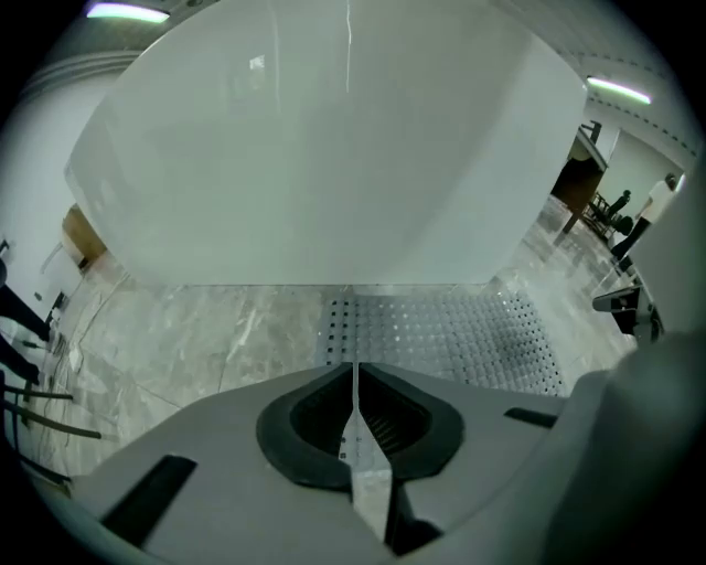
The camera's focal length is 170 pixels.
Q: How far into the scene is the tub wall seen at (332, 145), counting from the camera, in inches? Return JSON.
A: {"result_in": 7.5}
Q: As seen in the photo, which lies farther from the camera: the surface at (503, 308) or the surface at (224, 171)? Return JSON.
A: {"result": "surface at (503, 308)"}
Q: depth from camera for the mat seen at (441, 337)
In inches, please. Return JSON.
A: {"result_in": 13.4}
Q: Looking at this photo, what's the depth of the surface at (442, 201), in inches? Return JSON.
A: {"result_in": 10.3}
